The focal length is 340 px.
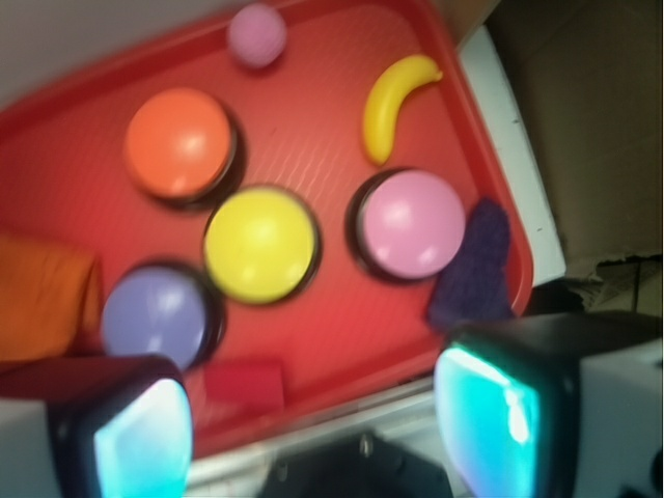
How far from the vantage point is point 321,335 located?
257mm

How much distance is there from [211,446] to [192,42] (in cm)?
30.1

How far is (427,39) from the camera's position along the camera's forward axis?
0.26 metres

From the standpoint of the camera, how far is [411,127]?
0.873 ft

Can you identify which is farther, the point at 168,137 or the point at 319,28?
the point at 319,28

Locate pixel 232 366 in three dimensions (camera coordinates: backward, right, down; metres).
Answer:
(-0.247, -0.060, 0.082)

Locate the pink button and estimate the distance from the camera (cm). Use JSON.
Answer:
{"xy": [412, 223], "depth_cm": 22.8}

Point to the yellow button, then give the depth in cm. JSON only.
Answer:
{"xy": [259, 244], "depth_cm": 22.5}

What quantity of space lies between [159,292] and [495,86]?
30.8cm

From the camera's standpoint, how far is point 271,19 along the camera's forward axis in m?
0.23

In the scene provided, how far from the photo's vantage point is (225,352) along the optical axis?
0.25 meters

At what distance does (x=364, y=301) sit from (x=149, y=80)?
0.24 meters

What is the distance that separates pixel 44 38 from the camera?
21.6cm

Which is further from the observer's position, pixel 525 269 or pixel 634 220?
pixel 525 269

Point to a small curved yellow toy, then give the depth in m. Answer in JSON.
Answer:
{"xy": [392, 101], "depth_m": 0.246}

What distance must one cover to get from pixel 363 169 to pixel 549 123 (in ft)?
0.51

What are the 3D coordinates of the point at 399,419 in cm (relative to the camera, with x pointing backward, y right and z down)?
(-25.0, 6.3, 12.3)

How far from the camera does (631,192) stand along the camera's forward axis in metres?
0.20

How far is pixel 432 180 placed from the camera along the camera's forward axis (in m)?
0.23

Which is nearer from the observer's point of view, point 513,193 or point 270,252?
point 270,252
